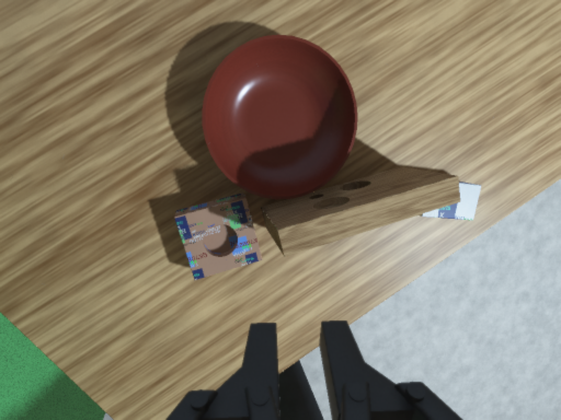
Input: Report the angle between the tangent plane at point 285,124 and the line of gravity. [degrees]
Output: Approximately 90 degrees.
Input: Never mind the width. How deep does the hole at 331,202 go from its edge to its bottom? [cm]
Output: Approximately 0.8 centimeters.
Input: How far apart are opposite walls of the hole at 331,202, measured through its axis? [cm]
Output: Approximately 3.6 centimeters.
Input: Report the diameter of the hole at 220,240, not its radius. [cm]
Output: Approximately 3.6 centimeters.
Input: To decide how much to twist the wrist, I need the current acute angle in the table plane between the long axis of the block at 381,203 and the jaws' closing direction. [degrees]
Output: Approximately 13 degrees.
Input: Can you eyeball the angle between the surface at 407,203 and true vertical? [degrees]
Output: Approximately 90 degrees.
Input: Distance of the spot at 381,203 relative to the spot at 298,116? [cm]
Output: Approximately 13.4 centimeters.
